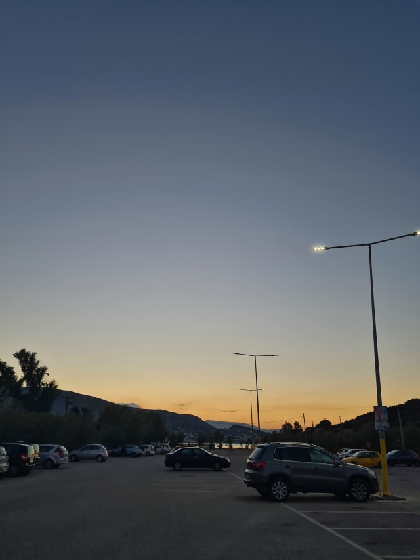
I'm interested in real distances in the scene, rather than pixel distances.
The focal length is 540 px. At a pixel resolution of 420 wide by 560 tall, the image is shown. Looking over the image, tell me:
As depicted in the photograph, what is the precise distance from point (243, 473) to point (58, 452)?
12.7 metres

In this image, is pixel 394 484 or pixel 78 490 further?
pixel 394 484

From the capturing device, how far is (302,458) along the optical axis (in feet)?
59.2

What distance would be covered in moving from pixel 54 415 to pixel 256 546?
59.8 meters

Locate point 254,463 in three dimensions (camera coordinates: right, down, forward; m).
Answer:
(1.49, 6.14, 18.11)

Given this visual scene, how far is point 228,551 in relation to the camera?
380 inches

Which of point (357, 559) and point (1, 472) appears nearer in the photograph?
point (357, 559)

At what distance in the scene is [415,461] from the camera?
4788cm

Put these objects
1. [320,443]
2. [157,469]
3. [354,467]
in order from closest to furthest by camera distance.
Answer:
[354,467] < [157,469] < [320,443]

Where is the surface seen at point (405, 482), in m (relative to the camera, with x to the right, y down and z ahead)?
(10.01, 10.40, 27.69)

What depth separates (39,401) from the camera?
7512cm

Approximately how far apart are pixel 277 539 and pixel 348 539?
1504 mm

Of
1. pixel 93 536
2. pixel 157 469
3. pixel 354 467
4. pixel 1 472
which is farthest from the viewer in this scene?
pixel 157 469

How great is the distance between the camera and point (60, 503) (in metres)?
16.2

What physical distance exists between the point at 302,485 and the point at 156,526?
706cm

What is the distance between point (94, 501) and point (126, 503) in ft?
4.22

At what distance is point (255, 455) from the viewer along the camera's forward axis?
60.4 feet

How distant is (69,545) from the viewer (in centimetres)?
986

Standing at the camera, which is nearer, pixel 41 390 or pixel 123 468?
pixel 123 468

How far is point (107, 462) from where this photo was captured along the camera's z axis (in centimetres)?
4934

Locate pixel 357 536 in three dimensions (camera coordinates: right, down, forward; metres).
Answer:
(3.16, 5.48, 11.56)

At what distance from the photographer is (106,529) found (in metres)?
11.8

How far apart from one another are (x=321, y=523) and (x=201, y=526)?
3062 millimetres
